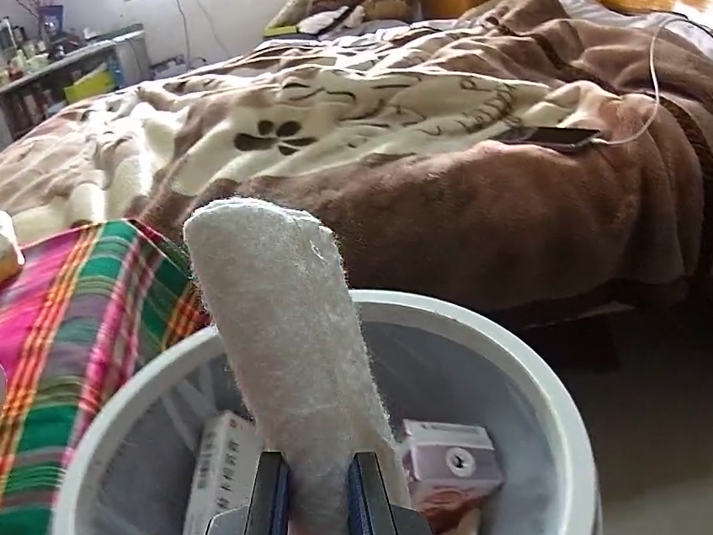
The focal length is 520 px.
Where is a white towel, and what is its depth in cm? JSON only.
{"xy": [268, 267], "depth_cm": 12.4}
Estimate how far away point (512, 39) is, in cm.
95.9
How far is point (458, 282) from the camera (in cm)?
55.9
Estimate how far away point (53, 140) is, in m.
1.169
